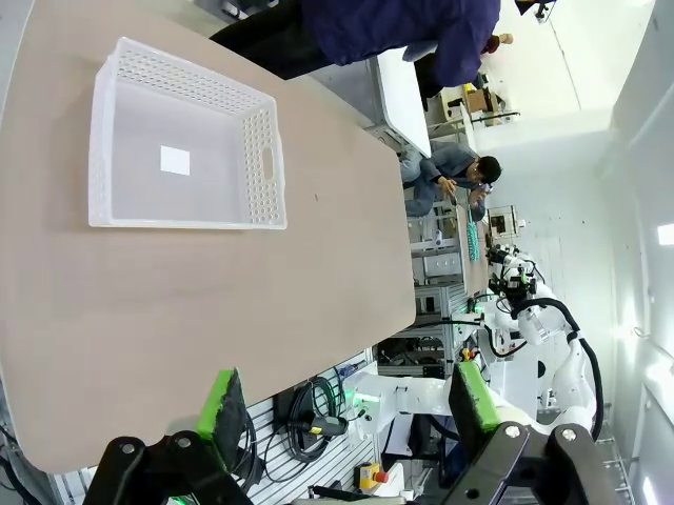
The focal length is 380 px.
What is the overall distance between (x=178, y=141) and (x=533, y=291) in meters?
1.052

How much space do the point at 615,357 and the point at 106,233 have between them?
516.7cm

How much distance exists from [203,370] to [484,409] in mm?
454

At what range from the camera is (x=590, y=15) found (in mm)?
2996

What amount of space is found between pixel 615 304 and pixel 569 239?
1015 millimetres

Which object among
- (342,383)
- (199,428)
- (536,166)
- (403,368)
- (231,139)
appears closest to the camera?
(199,428)

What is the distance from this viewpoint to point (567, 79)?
3373 millimetres

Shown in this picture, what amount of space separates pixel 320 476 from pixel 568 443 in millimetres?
1000

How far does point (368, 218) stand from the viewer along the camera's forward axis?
3.223ft

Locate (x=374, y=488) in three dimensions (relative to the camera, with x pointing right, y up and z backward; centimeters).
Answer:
(11.8, -72.3, -104.0)

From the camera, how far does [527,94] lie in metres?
3.637

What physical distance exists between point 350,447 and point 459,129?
3.203m

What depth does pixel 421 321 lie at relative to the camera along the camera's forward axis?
102.26 inches

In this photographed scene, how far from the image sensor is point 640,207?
2887 mm

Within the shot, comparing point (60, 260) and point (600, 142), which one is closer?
point (60, 260)

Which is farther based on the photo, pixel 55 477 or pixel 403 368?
pixel 403 368

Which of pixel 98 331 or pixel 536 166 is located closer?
pixel 98 331

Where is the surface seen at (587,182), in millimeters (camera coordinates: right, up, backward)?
(2947, 884, -3762)

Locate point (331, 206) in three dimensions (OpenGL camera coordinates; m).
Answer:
(-0.012, 0.110, -0.821)

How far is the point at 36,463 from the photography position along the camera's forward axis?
25.5 cm

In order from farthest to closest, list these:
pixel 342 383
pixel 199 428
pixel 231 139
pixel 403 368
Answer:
pixel 403 368
pixel 342 383
pixel 231 139
pixel 199 428

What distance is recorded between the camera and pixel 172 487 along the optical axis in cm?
9.1

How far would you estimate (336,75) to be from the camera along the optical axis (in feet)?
8.840
